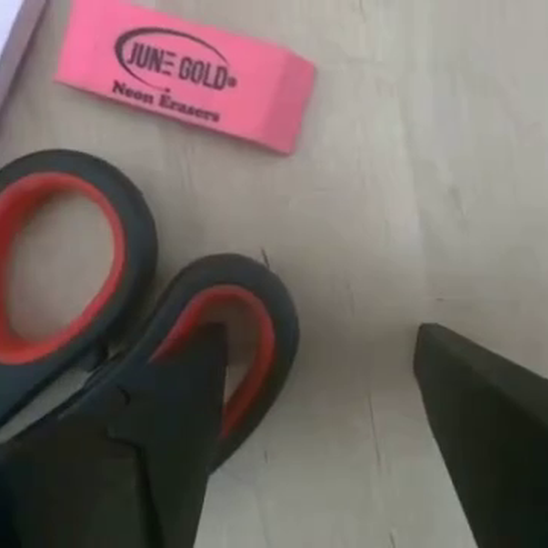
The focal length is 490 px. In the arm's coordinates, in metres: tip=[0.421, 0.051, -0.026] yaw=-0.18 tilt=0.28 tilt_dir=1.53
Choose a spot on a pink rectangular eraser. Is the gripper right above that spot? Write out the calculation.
Pink rectangular eraser: pixel (187, 75)
Going straight down, the gripper lands at: (323, 354)
Error right in the image ≈ -0.025 m
Error up in the image ≈ 0.054 m
Image right, in the arm's axes = (cos(yaw), sin(yaw)) = (cos(-0.18), sin(-0.18)) = (0.984, -0.179)
Image up, in the arm's axes = (-sin(yaw), cos(yaw)) = (0.179, 0.984)
Move = error right * image right + error up * image up = -0.025 * (0.984, -0.179) + 0.054 * (0.179, 0.984) = (-0.015, 0.058) m
New position = tip + move = (0.421, 0.051) + (-0.015, 0.058) = (0.406, 0.109) m
Distance to move = sqrt((-0.015)^2 + 0.058^2) = 0.060 m
Lined up (within 0.02 m)? 0.060 >= 0.02, so no
